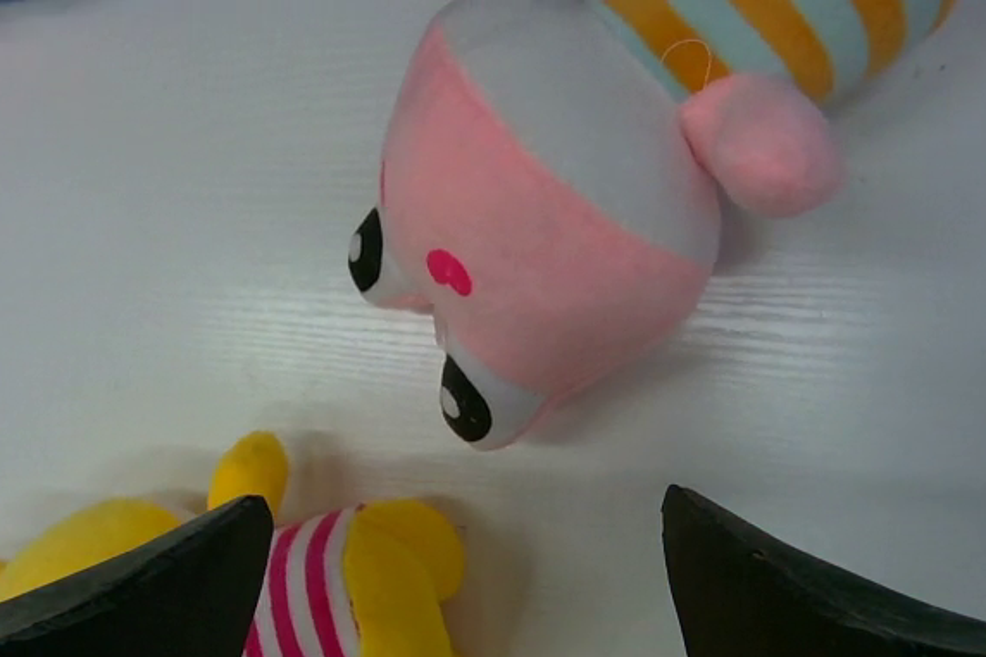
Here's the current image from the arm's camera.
A curtain drawn across the picture starting from the right side would cover which first, the yellow bear seen at column 347, row 654 or the striped pig seen at column 538, row 259? Answer: the striped pig
If this photo were turned upside down, which would then appear lower in it: the yellow bear seen at column 347, row 654 or the striped pig seen at column 538, row 259? Answer: the striped pig
Which way would a fan aimed from the striped pig seen at column 538, row 259 at the yellow bear seen at column 347, row 654 push the air, right or left as seen by the camera? Answer: left
Ranking the objects by how close they appear to the image's bottom edge, closest first, does the striped pig seen at column 538, row 259 rank above the yellow bear seen at column 347, row 654? Answer: no
